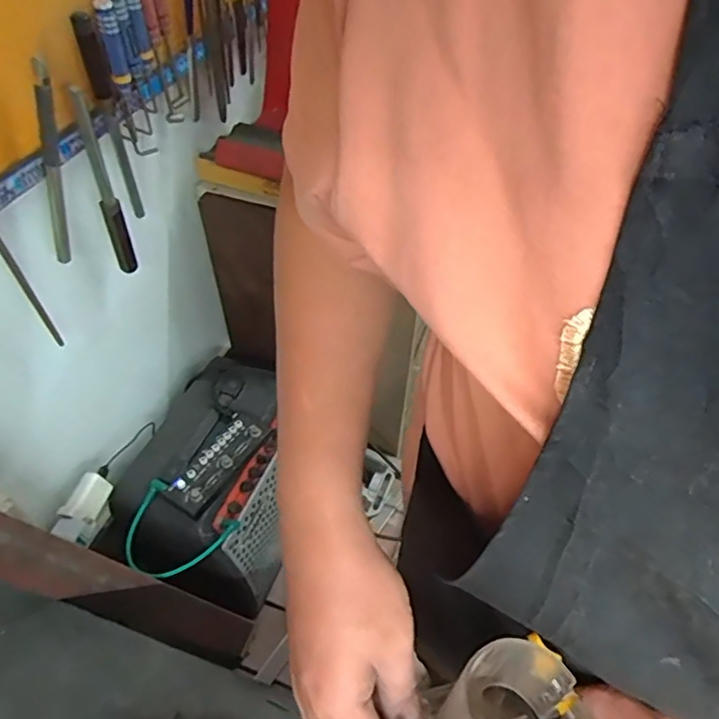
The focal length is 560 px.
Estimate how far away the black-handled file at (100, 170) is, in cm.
60.3
